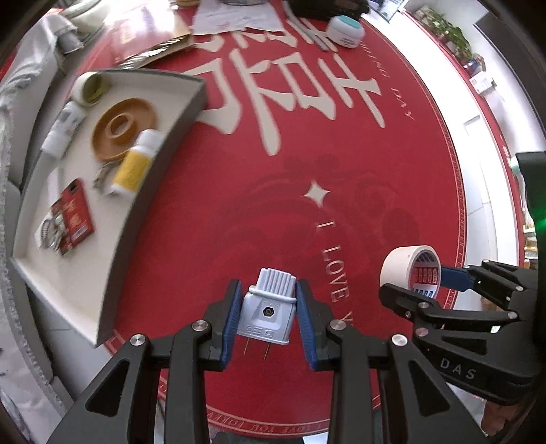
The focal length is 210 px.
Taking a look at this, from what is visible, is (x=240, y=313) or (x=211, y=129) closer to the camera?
(x=240, y=313)

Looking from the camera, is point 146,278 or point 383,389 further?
point 146,278

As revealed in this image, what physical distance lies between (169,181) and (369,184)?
213 mm

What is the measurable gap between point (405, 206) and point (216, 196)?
0.22 m

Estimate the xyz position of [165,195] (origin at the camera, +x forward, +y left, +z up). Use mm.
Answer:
(184, 99, 36)

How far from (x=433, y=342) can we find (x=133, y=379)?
12.7cm

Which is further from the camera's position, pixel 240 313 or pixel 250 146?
pixel 250 146

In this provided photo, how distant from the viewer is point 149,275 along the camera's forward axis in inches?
6.91

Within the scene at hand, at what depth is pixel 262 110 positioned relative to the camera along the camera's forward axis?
20.4 centimetres

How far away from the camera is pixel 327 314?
0.09m

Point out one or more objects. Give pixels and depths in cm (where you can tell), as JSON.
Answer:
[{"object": "small tape roll", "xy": [90, 87]}, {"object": "red card", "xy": [73, 213]}, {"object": "pale blue plug adapter", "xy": [269, 313], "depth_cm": 10.9}, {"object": "teal-lidded jar", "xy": [345, 29]}, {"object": "red round mat", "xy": [307, 143], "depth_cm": 20.7}, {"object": "brown round dish", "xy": [123, 128], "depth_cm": 17.3}]

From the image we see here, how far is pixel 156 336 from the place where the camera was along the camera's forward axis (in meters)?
0.17

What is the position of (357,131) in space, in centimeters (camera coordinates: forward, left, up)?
(21.9, -11.0, 12.4)

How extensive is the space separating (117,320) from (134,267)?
66 mm

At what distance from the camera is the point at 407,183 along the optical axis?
0.22 meters

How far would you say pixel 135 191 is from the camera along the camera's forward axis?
0.488ft

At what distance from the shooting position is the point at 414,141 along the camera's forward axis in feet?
0.77

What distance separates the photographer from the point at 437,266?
139 millimetres
